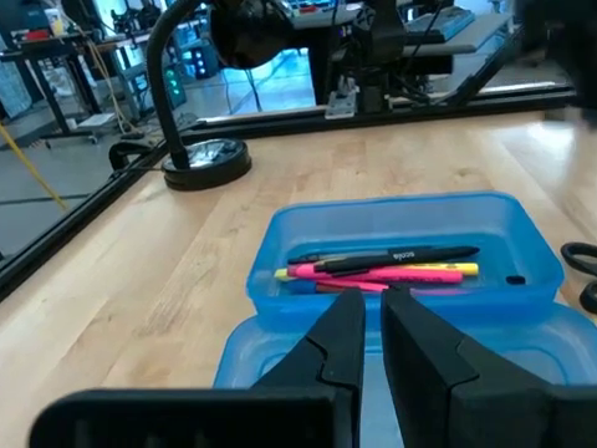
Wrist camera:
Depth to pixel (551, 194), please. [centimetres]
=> approximately 39.6 centimetres
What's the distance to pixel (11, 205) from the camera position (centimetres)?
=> approximately 288.2 centimetres
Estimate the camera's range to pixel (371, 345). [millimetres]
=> approximately 269 millimetres
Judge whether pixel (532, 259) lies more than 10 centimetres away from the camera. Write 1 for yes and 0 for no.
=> 1
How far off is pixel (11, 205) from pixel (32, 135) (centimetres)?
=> approximately 138.7 centimetres
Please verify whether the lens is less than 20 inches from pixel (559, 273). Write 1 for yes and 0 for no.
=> 1
